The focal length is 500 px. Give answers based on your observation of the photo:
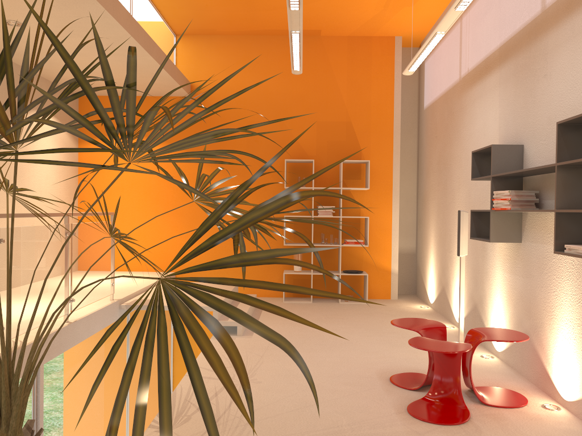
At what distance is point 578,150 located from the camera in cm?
301

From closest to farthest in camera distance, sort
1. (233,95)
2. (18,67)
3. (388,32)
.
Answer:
(233,95), (18,67), (388,32)

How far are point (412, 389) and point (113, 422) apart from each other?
2.96 meters

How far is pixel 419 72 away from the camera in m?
7.84

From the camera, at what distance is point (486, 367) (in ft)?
13.8

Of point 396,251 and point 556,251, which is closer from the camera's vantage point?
point 556,251

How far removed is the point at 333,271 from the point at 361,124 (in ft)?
7.18

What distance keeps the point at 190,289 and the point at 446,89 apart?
5688 millimetres

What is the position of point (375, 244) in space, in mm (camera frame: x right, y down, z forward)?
(1239, 388, 7399)

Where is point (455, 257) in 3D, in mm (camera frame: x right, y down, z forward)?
(1887, 453, 5781)

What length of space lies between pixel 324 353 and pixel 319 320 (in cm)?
138

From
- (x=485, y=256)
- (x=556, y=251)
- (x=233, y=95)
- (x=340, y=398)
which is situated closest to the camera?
(x=233, y=95)

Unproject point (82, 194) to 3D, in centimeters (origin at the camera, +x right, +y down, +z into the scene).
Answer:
(-310, -35, 748)

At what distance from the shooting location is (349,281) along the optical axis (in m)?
7.41

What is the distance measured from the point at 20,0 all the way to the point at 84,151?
3243 millimetres

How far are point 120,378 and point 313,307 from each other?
8.43 ft

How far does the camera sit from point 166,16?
669 centimetres

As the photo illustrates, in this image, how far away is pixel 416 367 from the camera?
13.8ft

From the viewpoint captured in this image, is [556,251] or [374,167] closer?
[556,251]

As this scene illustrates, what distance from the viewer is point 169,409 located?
102cm

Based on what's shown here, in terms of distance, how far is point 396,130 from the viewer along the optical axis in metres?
7.36

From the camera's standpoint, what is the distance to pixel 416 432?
116 inches

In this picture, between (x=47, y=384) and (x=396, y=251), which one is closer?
(x=47, y=384)
